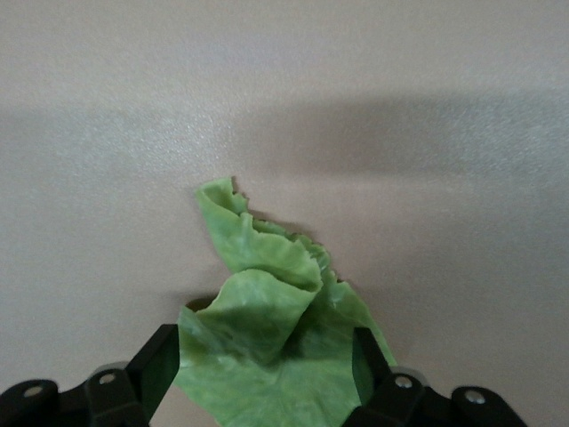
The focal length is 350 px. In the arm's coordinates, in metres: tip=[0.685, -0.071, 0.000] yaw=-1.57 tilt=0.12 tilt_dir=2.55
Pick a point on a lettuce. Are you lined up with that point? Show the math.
Lettuce: at (267, 311)
Going straight down, the gripper lands at: (265, 347)
Offset right in the picture ~ 0.002 m
Offset up in the picture ~ 0.023 m
Picture right, in the arm's axes = (cos(yaw), sin(yaw)) = (cos(-1.57), sin(-1.57)) = (0.001, -1.000)
Picture up, in the arm's axes = (-sin(yaw), cos(yaw)) = (1.000, 0.001)
Move = offset right * picture right + offset up * picture up = 0.002 * (0.001, -1.000) + 0.023 * (1.000, 0.001) = (0.023, -0.002) m
Target = tip + move = (0.685, -0.071) + (0.023, -0.002) = (0.708, -0.073) m
Length of the move = sqrt(0.023**2 + (-0.002)**2) = 0.023 m
Lined up (within 0.02 m)? 0.023 >= 0.02, so no
